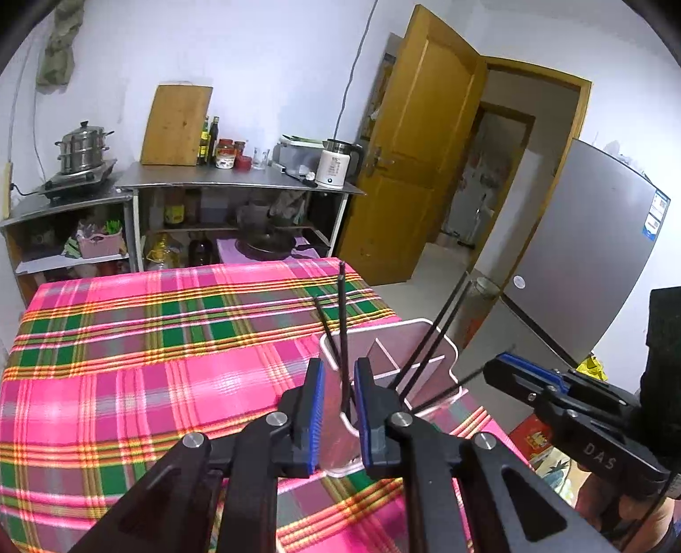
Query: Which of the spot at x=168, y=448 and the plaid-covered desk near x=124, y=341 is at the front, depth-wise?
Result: the spot at x=168, y=448
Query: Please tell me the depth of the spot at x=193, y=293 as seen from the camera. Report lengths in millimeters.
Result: 447 mm
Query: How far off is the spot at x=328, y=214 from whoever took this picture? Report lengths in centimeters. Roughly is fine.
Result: 159 cm
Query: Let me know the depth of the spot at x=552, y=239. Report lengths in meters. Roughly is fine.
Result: 0.84 m
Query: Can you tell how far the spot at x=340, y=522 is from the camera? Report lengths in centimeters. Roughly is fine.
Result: 20 cm
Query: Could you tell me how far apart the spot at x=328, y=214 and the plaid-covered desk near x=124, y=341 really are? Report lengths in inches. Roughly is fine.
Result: 55 in
